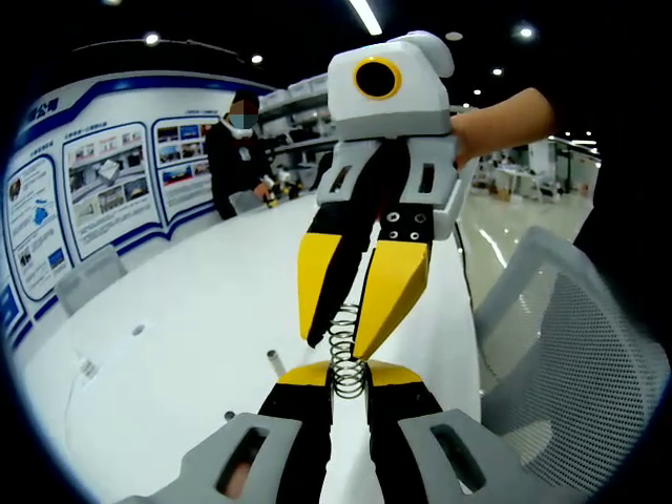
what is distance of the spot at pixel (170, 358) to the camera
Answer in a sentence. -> The estimated depth of the spot at pixel (170, 358) from the camera is 25.3 centimetres.
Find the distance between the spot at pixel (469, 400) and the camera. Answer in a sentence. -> The camera sees the spot at pixel (469, 400) at a depth of 17.3 centimetres.
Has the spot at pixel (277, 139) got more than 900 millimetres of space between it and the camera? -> yes
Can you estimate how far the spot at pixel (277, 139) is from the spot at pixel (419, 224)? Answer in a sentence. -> The straight-line distance between the spot at pixel (419, 224) and the spot at pixel (277, 139) is 255.5 centimetres.
